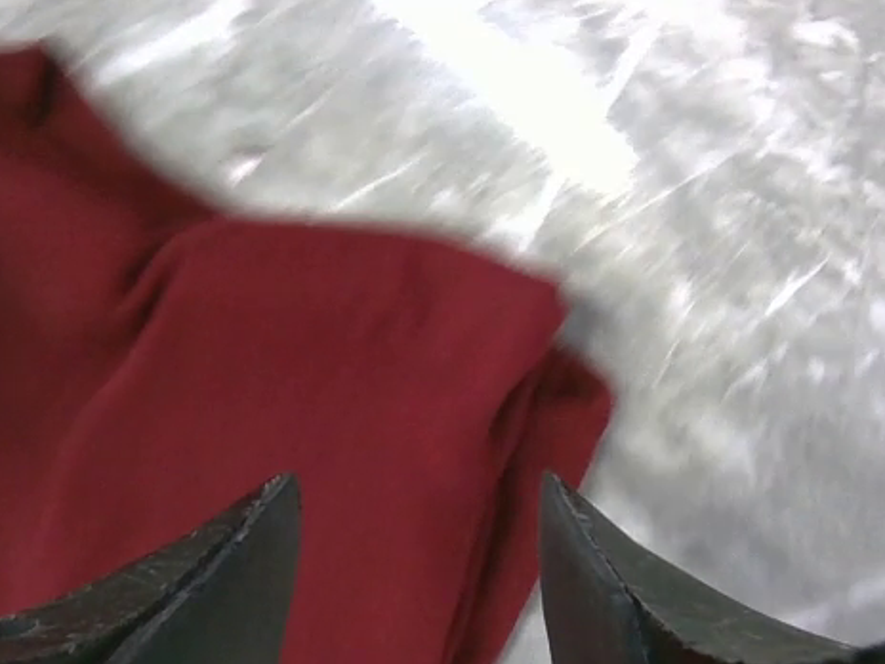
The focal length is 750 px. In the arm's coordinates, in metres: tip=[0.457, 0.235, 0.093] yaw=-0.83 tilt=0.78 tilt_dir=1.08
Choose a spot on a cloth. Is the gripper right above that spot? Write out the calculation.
Cloth: at (90, 355)
Spot straight below the gripper: (489, 441)
Error right in the image ≈ -0.130 m
Error up in the image ≈ 0.020 m
Image right, in the arm's axes = (cos(yaw), sin(yaw)) = (cos(-0.83), sin(-0.83)) = (0.675, -0.738)
Image up, in the arm's axes = (-sin(yaw), cos(yaw)) = (0.738, 0.675)
Move = error right × image right + error up × image up = -0.130 × (0.675, -0.738) + 0.020 × (0.738, 0.675) = (-0.073, 0.109) m
Goal = tip + move = (0.457, 0.235) + (-0.073, 0.109) = (0.384, 0.344) m
Distance to move = √((-0.073)² + 0.109²) = 0.131 m
Lined up (within 0.02 m)? 0.131 ≥ 0.02, so no
